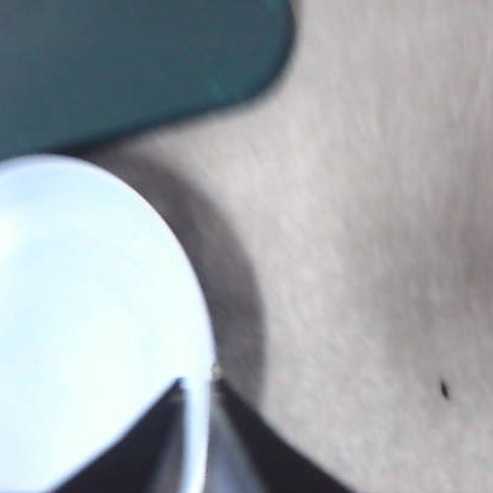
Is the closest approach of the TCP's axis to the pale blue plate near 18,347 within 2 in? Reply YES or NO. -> NO
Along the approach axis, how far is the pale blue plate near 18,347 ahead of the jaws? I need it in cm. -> 12 cm
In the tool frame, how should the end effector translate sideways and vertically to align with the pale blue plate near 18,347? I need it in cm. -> left by 8 cm, down by 5 cm
